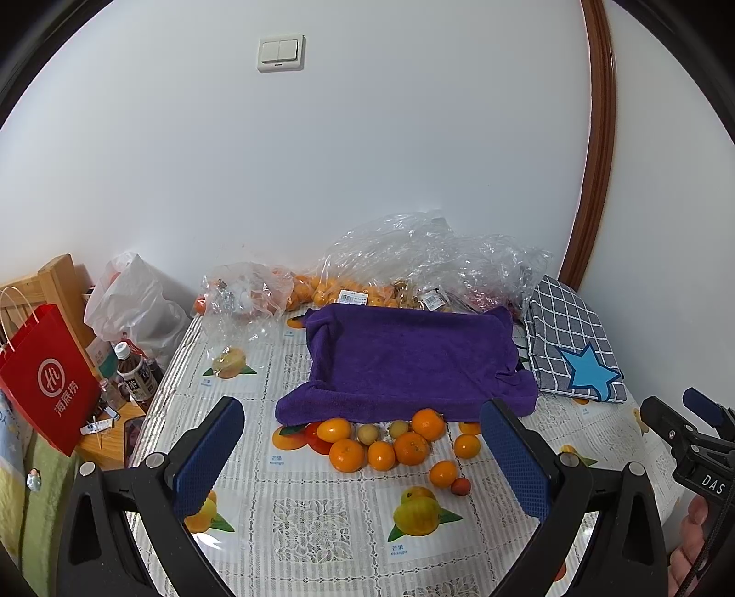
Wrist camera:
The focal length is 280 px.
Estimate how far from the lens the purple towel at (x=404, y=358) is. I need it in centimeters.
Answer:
45.3 centimeters.
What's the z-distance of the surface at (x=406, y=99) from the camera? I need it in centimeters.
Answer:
43.6 centimeters.
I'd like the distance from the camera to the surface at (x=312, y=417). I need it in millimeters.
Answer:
343 millimeters.
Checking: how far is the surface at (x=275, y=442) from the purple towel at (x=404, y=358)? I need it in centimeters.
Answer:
24.0 centimeters.
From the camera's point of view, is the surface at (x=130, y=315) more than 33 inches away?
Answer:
No.
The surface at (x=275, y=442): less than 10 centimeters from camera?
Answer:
No.
